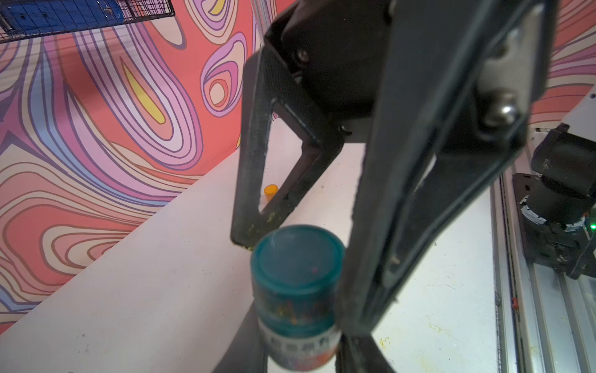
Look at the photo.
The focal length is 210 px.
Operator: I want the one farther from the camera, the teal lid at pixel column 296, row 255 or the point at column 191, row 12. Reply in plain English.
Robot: The point at column 191, row 12 is the more distant one.
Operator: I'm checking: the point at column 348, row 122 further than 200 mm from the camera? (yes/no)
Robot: No.
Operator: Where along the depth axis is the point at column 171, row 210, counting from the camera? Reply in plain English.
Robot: 550 mm, roughly.
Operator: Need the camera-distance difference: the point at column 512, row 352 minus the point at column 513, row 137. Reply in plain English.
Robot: The gap is 177 mm.
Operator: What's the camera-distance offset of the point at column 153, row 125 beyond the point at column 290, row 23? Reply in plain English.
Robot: About 451 mm.
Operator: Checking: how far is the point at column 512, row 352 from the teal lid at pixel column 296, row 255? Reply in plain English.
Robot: About 343 mm, straight-line.
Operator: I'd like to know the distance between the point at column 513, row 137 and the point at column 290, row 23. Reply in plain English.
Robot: About 87 mm, straight-line.
